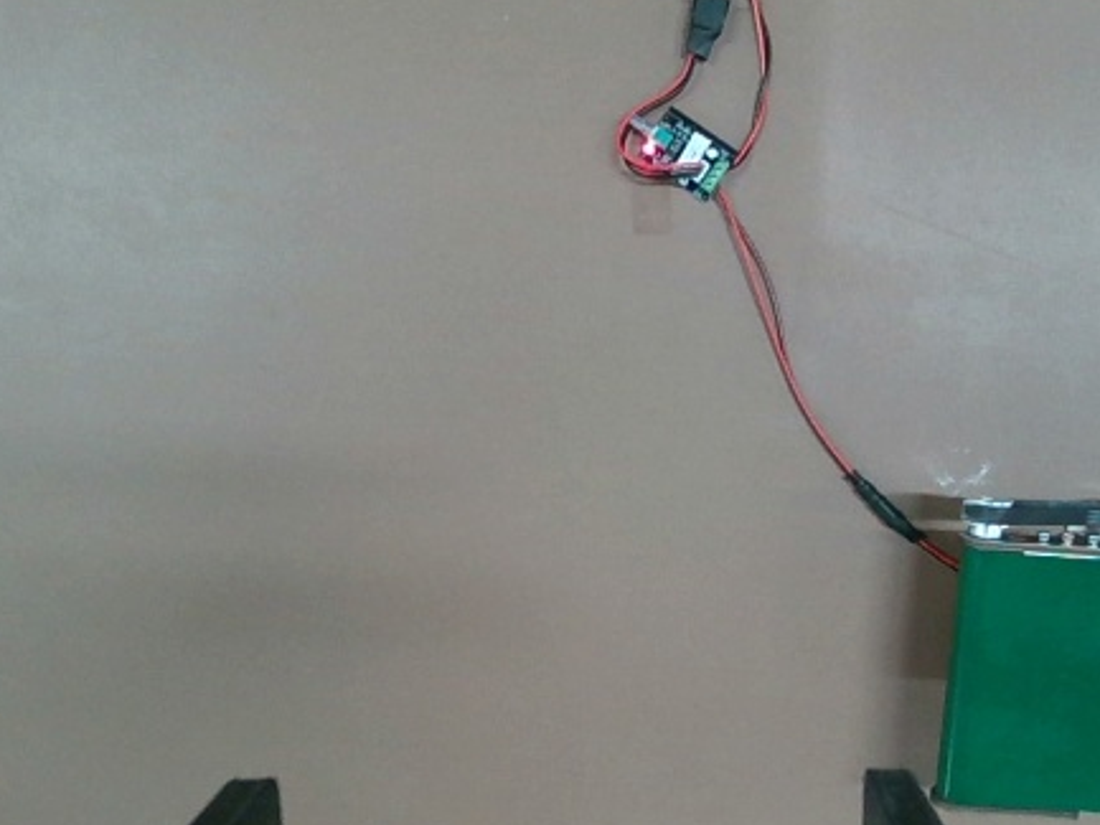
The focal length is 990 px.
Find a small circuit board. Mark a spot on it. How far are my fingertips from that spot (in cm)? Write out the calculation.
Where the fingertips would meet: pixel (578, 796), depth ≈ 16.4 cm
Small circuit board: pixel (692, 148), depth ≈ 57.8 cm
Ahead = object depth − fingertip depth = 57.8 − 16.4 = 41.4 cm
Right of the fingertips ≈ 4.1 cm
Down from the fingertips ≈ -22.5 cm
Total distance = √(ahead² + right² + down²) = √(41.4² + 4.1² + (-22.5)²) = 47.3 cm
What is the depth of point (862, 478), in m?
0.608
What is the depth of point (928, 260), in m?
0.598
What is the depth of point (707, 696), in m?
0.622
